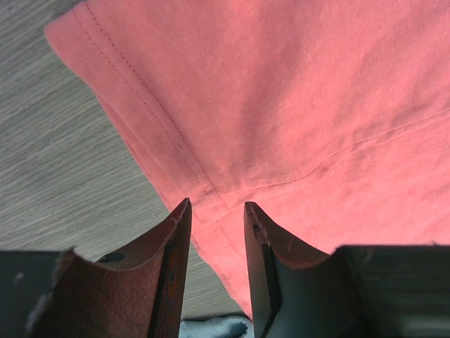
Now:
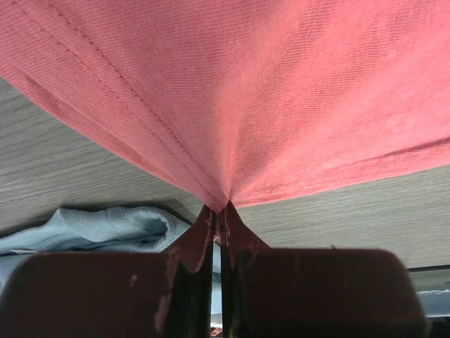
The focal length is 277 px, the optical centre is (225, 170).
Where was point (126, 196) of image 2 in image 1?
[223, 309]
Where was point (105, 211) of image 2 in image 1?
[210, 320]
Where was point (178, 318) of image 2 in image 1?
on the gripper
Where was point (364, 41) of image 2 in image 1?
[327, 237]
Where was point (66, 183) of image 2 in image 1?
[195, 304]
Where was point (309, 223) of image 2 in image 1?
hidden
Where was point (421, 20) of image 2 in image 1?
[344, 230]
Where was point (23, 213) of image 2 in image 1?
hidden
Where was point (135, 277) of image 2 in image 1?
on the gripper
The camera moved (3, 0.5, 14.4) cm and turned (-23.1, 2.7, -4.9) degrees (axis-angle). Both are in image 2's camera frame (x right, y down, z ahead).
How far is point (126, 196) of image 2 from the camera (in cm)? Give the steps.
Same point in image 1: (223, 309)
Lens distortion: small
Corrected for the turn = (223, 309) rotated by (23.1, -2.7, 4.9) degrees = (205, 186)
Disparity in x = 205 - 126 = 79 px
Pixels from centre = 205 - 225 = -20 px
Depth = (focal length × move right - pixels from centre × move ahead) / disparity = (277 × 3 - (-20) × 14.4) / 79 = (831 - (-288)) / 79 = 1119 / 79 = 14.2 cm
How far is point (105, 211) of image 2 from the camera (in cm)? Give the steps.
Same point in image 1: (210, 320)
Lens distortion: small
Corrected for the turn = (210, 320) rotated by (23.1, -2.7, 4.9) degrees = (192, 194)
Disparity in x = 192 - 105 = 87 px
Pixels from centre = 192 - 225 = -33 px
Depth = (focal length × move right - pixels from centre × move ahead) / disparity = (277 × 3 - (-33) × 14.4) / 87 = (831 - (-475.2)) / 87 = 1306.2 / 87 = 15.0 cm
